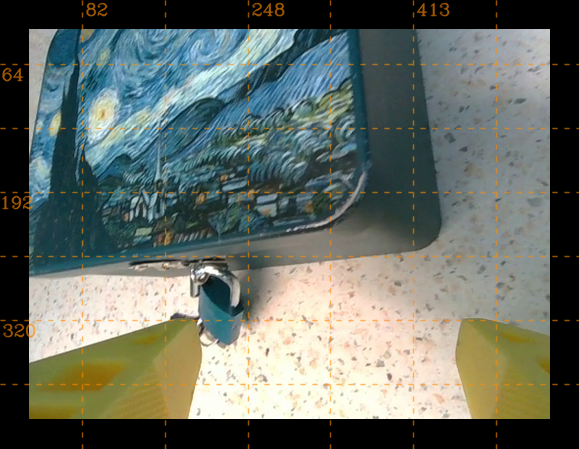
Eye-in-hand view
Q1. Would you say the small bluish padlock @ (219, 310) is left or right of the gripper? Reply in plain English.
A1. My answer: left.

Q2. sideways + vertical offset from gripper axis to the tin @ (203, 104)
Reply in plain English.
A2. Approximately 3.9 cm to the left and 4.5 cm up.

